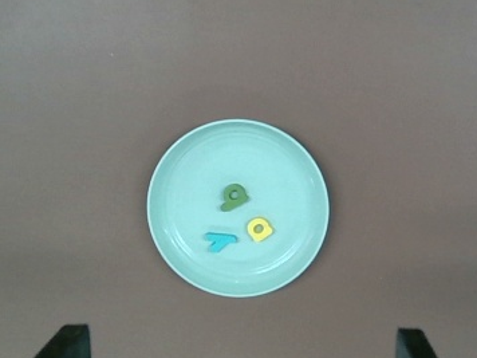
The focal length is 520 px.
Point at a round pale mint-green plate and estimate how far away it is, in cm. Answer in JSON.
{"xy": [220, 154], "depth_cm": 57.5}
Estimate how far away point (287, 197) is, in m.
0.582
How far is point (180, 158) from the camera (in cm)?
57.1
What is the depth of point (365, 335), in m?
0.606
